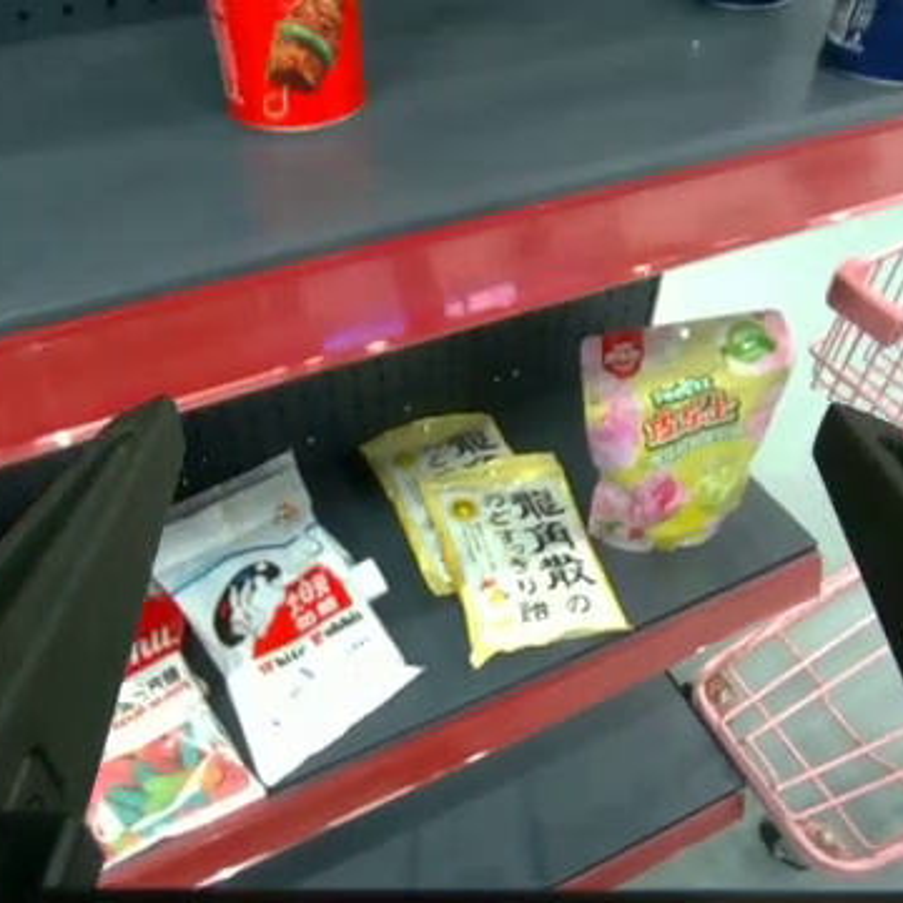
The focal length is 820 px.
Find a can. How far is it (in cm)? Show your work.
Pixel: (289, 48)
Opposite edges: (221, 65), (362, 65)
Apparent span = 362 - 221 = 141 px
Real span ~ 6.2 cm
Depth = focal length * real span / apparent span = 820 * 6.2 / 141 = 36.1 cm
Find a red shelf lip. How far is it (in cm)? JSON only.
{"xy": [312, 806], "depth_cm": 58.3}
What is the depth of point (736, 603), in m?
0.70
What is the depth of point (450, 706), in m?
0.62
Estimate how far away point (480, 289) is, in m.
0.32
